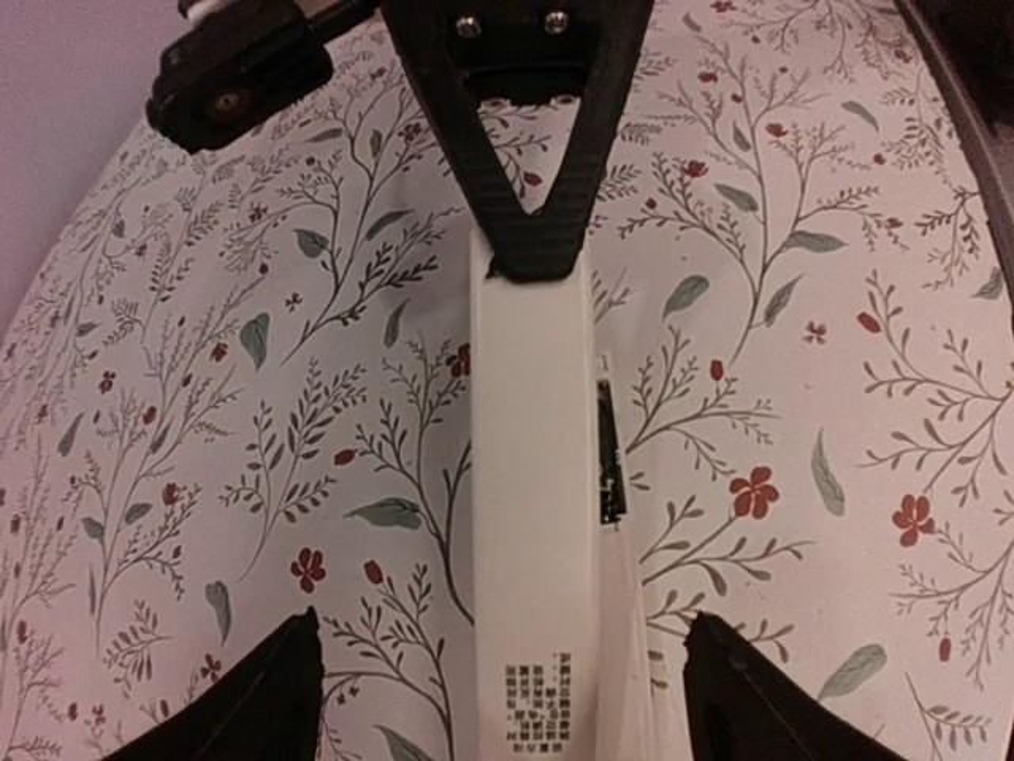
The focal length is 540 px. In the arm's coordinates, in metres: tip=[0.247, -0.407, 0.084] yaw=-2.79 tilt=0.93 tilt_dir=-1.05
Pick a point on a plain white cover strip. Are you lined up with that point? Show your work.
Plain white cover strip: at (536, 530)
Where the gripper would land if lowered straight down: (522, 643)
Offset right in the image: about 0.005 m
Offset up in the image: about 0.025 m
Image right, in the arm's axes = (cos(yaw), sin(yaw)) = (cos(-2.79), sin(-2.79)) = (-0.939, -0.344)
Image up, in the arm's axes = (-sin(yaw), cos(yaw)) = (0.344, -0.939)
Move = offset right * image right + offset up * image up = 0.005 * (-0.939, -0.344) + 0.025 * (0.344, -0.939) = (0.004, -0.025) m
Target = tip + move = (0.247, -0.407) + (0.004, -0.025) = (0.251, -0.432) m
Length of the move = sqrt(0.004^2 + (-0.025)^2) = 0.025 m
Lined up (within 0.02 m)? 0.025 >= 0.02, so no
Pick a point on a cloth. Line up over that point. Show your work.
Cloth: at (238, 363)
Where the gripper would land if lowered straight down: (522, 643)
Offset right in the image: about -0.154 m
Offset up in the image: about 0.120 m
Image right, in the arm's axes = (cos(yaw), sin(yaw)) = (cos(-2.79), sin(-2.79)) = (-0.939, -0.344)
Image up, in the arm's axes = (-sin(yaw), cos(yaw)) = (0.344, -0.939)
Move = offset right * image right + offset up * image up = -0.154 * (-0.939, -0.344) + 0.120 * (0.344, -0.939) = (0.186, -0.060) m
Target = tip + move = (0.247, -0.407) + (0.186, -0.060) = (0.433, -0.467) m
Length of the move = sqrt(0.186^2 + (-0.060)^2) = 0.195 m
Lined up before moving (within 0.02 m)? 0.195 >= 0.02, so no
